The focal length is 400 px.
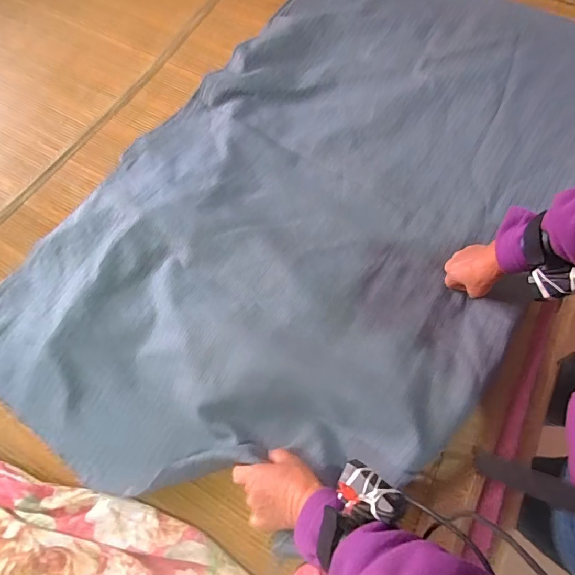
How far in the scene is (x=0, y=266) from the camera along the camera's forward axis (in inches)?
28.85

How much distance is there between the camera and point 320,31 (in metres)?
0.824

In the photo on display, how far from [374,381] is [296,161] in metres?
0.425

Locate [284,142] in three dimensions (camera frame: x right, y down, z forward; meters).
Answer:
(0.000, -0.286, 0.756)

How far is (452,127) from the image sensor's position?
71.2 cm

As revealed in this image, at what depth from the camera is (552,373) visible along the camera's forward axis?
54.3 centimetres

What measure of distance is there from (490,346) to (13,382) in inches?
27.56

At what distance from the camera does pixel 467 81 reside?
72.2cm

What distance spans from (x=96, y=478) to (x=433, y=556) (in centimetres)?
44.7

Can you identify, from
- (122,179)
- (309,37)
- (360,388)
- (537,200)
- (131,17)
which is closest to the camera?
(360,388)

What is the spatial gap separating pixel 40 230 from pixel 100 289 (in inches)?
8.17

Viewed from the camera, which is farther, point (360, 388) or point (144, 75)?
point (144, 75)

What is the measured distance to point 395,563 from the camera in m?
0.333

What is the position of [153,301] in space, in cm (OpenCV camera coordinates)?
(-20.3, 1.7, 65.1)

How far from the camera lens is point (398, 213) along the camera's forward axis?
0.669 metres

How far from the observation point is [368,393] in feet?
1.749

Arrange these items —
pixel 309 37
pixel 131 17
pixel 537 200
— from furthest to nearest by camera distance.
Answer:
pixel 131 17 → pixel 309 37 → pixel 537 200

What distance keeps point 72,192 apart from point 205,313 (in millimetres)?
389

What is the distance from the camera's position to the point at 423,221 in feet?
2.154

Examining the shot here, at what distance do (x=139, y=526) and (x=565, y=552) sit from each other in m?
0.537

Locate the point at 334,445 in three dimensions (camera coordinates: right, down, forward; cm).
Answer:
(6.9, 21.0, 55.0)

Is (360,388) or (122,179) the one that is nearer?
(360,388)

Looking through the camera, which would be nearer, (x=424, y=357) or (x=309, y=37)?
(x=424, y=357)
